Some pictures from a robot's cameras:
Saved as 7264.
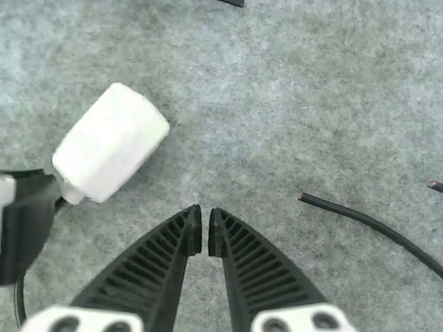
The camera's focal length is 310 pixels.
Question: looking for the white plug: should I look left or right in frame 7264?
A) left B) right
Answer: A

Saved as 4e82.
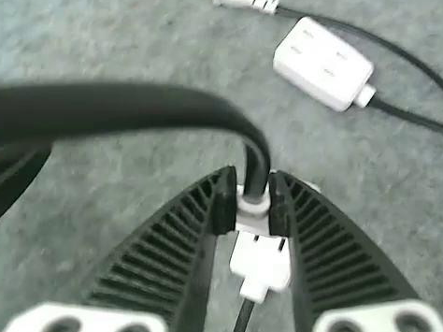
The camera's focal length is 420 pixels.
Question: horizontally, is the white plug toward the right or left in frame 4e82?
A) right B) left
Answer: A

